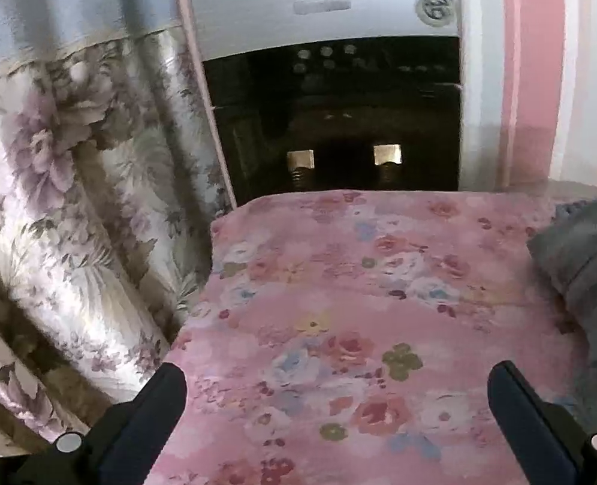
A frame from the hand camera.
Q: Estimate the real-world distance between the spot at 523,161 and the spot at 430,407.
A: Just about 31.2 inches.
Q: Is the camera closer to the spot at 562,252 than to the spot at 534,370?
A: No.
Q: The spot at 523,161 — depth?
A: The camera is 30.1 inches from the spot at 523,161.
